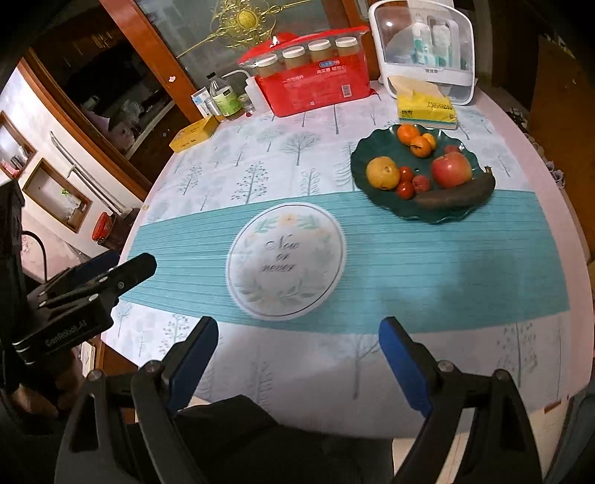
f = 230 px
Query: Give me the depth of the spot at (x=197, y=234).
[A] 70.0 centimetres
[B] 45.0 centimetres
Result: [B] 45.0 centimetres
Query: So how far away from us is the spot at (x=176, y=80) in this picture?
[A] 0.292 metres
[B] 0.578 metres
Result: [B] 0.578 metres
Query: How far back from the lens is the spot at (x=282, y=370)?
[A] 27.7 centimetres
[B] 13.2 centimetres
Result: [A] 27.7 centimetres
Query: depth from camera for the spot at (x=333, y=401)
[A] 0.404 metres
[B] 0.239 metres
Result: [B] 0.239 metres
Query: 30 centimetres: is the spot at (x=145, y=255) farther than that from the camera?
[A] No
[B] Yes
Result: [A] No
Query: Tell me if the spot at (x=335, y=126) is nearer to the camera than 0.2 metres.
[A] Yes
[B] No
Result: [B] No
